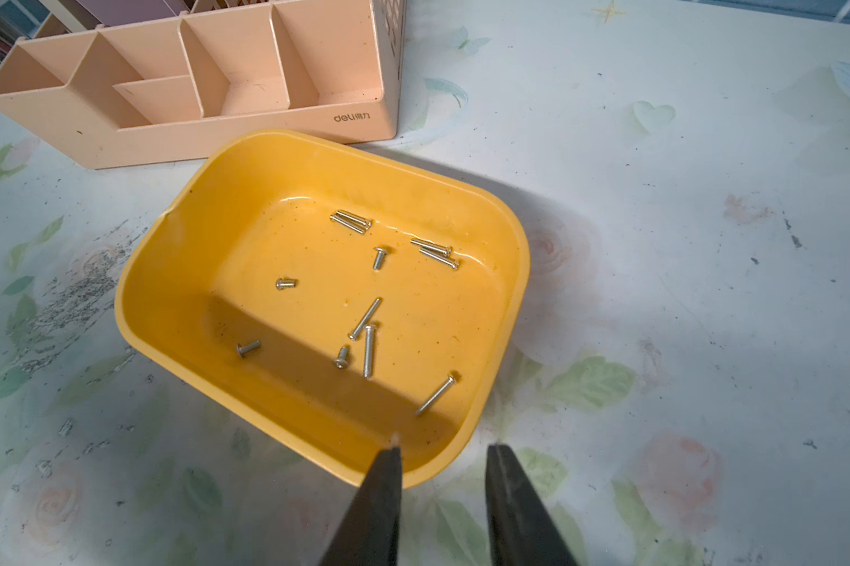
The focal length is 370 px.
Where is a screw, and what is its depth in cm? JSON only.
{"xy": [452, 378], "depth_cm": 24.9}
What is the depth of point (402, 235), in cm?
30.8
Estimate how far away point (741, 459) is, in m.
0.216
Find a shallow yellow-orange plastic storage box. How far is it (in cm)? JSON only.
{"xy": [245, 230], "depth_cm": 32.3}
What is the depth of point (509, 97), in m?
0.365
